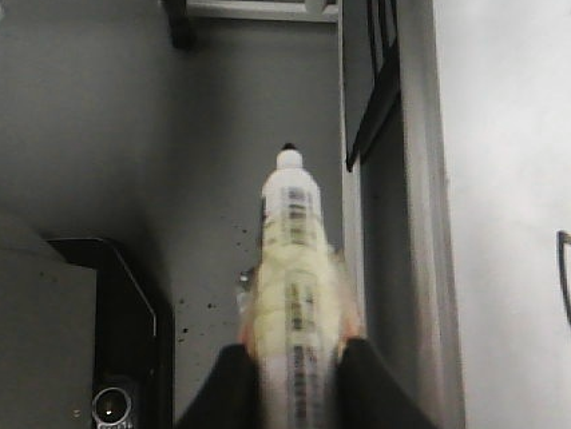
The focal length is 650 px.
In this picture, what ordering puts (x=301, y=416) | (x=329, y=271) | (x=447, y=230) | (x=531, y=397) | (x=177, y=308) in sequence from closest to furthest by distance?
(x=301, y=416) → (x=329, y=271) → (x=531, y=397) → (x=447, y=230) → (x=177, y=308)

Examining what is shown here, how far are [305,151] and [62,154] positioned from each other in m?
0.44

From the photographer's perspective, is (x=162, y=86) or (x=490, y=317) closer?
(x=490, y=317)

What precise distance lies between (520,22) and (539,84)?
0.106ft

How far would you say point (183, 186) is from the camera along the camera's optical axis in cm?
118.3

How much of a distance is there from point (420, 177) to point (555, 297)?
8.4 cm

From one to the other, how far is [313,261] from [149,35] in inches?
48.60

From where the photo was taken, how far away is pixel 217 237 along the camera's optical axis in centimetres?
115.5

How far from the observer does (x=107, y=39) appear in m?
1.28

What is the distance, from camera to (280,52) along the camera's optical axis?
1.26 meters

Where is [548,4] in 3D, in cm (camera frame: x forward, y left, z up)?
(27.0, -10.9, 8.7)

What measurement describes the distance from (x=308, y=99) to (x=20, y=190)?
21.40 inches

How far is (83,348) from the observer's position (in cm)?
86.9

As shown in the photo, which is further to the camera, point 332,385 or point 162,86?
point 162,86

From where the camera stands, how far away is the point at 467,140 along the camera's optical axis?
29.0 cm

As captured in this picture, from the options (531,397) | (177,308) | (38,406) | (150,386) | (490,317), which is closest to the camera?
(531,397)

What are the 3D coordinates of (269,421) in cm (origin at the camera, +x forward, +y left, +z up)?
(9.7, 0.2, -3.1)

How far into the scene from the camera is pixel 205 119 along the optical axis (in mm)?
1224

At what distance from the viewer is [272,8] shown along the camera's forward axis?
1242mm

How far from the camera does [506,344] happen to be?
0.842 feet

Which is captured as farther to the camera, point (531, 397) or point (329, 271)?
point (531, 397)

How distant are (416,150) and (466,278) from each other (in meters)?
0.07

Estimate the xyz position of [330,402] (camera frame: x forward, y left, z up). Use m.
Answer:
(0.100, -0.007, -0.029)
